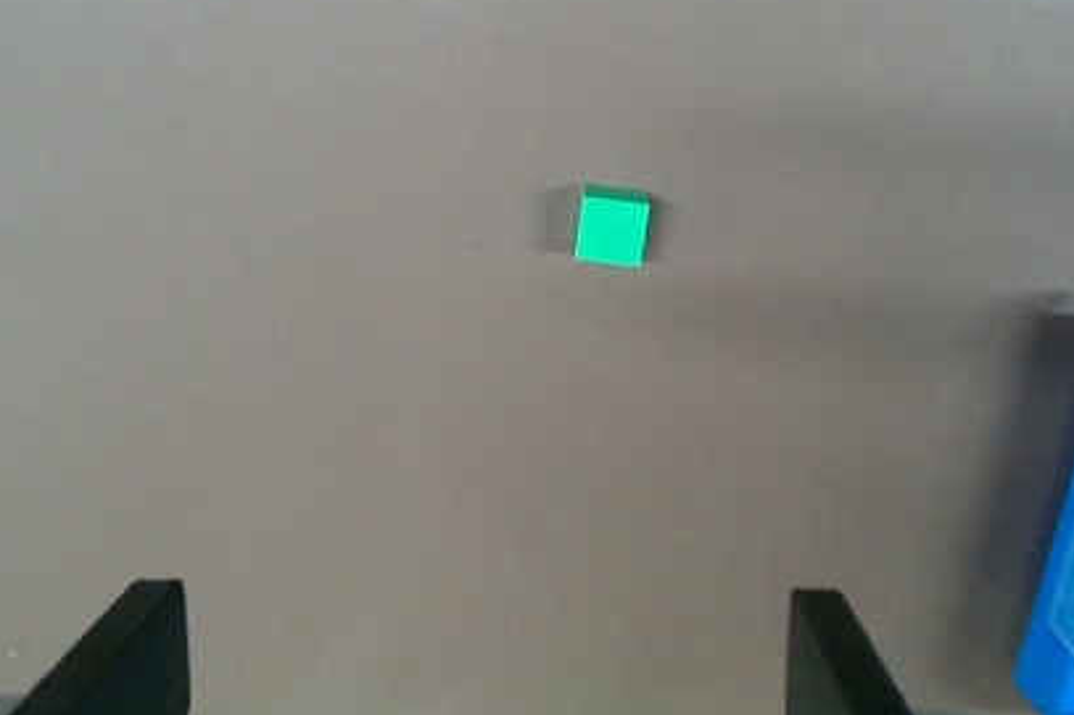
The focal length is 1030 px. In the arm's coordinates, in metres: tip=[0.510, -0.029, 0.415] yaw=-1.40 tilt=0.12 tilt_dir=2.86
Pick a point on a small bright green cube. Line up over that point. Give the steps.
Small bright green cube: at (613, 215)
Going straight down, the gripper lands at: (573, 238)
Offset right in the image ≈ 0.021 m
Offset up in the image ≈ 0.015 m
Image right, in the arm's axes = (cos(yaw), sin(yaw)) = (cos(-1.40), sin(-1.40)) = (0.170, -0.985)
Image up, in the arm's axes = (-sin(yaw), cos(yaw)) = (0.985, 0.170)
Move = offset right × image right + offset up × image up = 0.021 × (0.170, -0.985) + 0.015 × (0.985, 0.170) = (0.018, -0.018) m
Goal = tip + move = (0.510, -0.029) + (0.018, -0.018) = (0.528, -0.047) m
Length of the move = √(0.018² + (-0.018)²) = 0.025 m
Already lined up (within 0.02 m)? 0.025 ≥ 0.02, so no
